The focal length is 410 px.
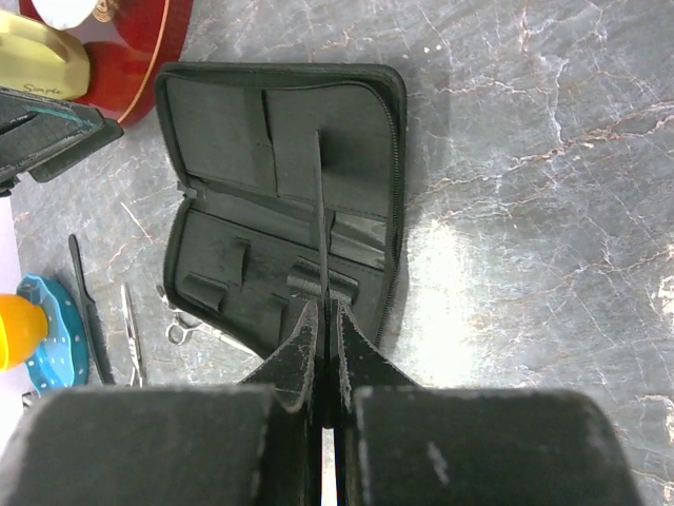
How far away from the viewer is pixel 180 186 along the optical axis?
0.38 meters

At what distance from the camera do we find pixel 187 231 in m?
0.37

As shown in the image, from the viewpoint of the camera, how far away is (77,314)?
549 millimetres

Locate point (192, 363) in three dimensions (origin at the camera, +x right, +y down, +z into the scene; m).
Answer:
(-0.144, 0.110, 0.413)

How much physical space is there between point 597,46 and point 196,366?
0.40 m

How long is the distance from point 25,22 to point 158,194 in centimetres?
17.9

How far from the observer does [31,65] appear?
0.39 meters

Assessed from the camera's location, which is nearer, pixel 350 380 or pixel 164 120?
pixel 350 380

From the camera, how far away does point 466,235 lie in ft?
0.78

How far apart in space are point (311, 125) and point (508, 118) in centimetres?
11.5

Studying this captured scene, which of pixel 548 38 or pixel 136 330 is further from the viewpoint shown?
pixel 136 330

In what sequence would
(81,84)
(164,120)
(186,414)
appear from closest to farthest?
(186,414) → (164,120) → (81,84)

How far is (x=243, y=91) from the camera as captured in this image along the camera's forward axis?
11.01 inches

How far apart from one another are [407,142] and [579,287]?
0.12 m

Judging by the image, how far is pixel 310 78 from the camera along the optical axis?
0.24 meters

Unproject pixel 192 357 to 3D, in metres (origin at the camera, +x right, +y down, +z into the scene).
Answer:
(-0.143, 0.104, 0.412)

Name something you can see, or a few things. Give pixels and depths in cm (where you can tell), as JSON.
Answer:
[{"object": "open case", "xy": [222, 117], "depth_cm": 30.5}, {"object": "comb", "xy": [321, 211]}]

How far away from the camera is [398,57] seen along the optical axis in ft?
0.81
